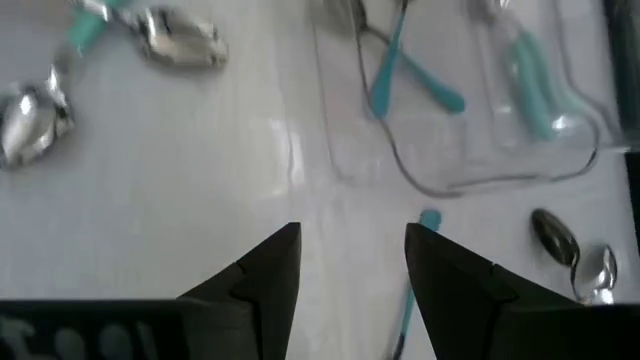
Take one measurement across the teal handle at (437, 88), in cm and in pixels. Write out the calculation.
True span ≈ 8.1 cm
Endpoints: (403, 60), (464, 110)
Span in pixels = √((464 − 403)² + (110 − 60)²) = 79 px
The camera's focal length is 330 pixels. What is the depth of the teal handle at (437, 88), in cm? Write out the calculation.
Depth = focal length × true span / span in pixels = 330 × 8.1 / 79 = 33.8 cm
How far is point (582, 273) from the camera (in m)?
0.380
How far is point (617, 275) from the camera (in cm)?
40.5
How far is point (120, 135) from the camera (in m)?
0.220
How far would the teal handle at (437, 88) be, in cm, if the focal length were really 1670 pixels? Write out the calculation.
Depth = focal length × true span / span in pixels = 1670 × 8.1 / 79 = 171.2 cm
